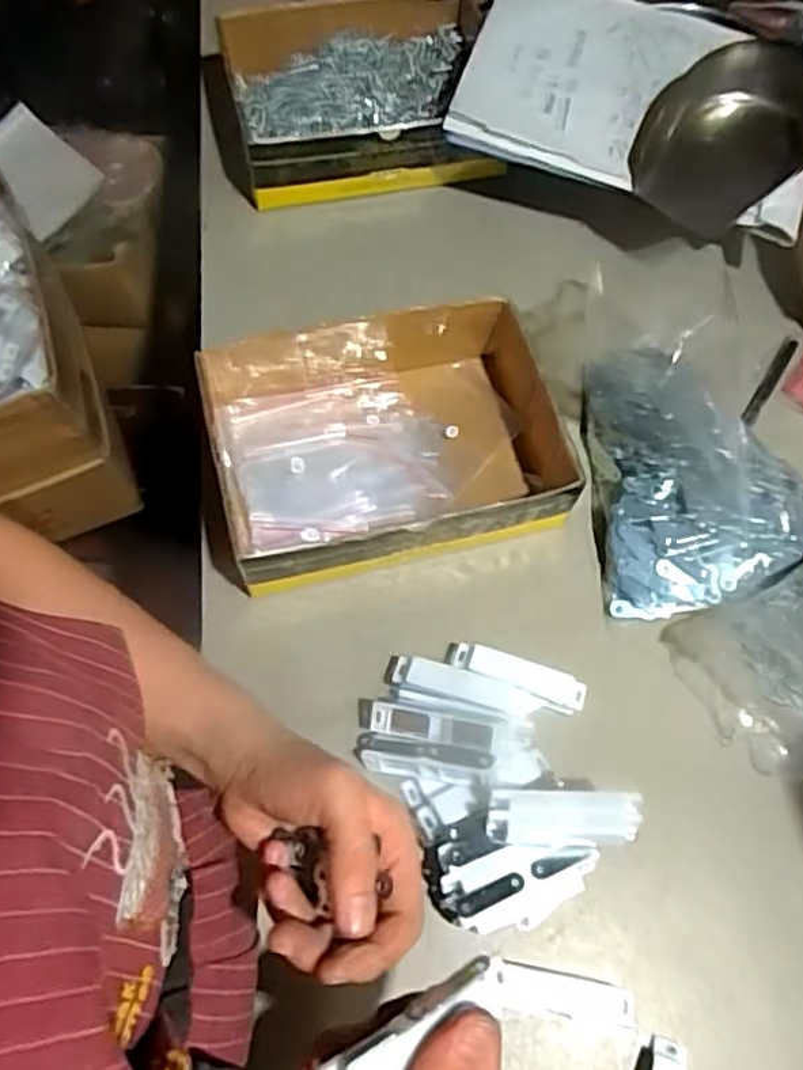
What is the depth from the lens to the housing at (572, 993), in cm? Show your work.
Edges: (498, 984), (634, 1007)
True span parallel to the image plane ~ 8.6 cm
Span in the image = sqrt((634 - 498)**2 + (1007 - 984)**2) = 138 px
Focal length ~ 770 px
Distance from the camera = focal length * true span / span in the image = 770 * 8.6 / 138 = 48.0 cm
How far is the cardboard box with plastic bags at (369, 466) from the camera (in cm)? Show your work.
Edges: (204, 523), (570, 438)
True span parallel to the image plane ~ 28.9 cm
Span in the image = sqrt((570 - 204)**2 + (523 - 438)**2) = 376 px
Distance from the camera = focal length * true span / span in the image = 770 * 28.9 / 376 = 59.2 cm
